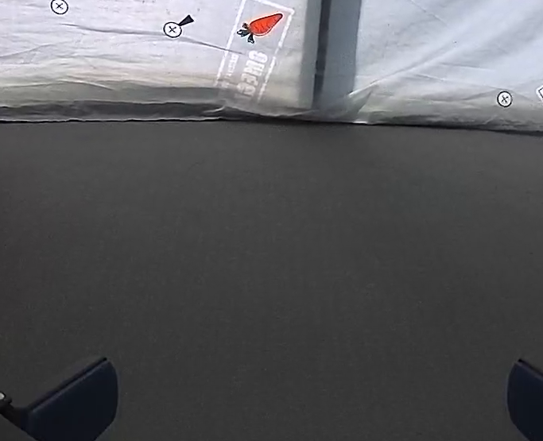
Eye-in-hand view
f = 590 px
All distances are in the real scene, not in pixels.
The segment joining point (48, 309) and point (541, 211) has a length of 0.612 meters.
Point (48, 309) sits 0.535 meters from the camera.
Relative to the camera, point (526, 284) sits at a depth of 0.594 meters.
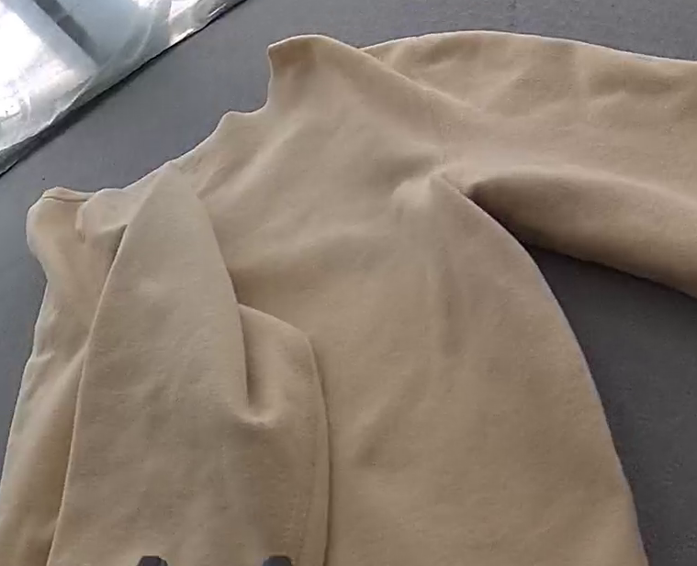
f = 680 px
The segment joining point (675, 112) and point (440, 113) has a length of 0.098 meters.
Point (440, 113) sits 0.282 meters from the camera.
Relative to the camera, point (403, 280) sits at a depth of 0.245 meters.
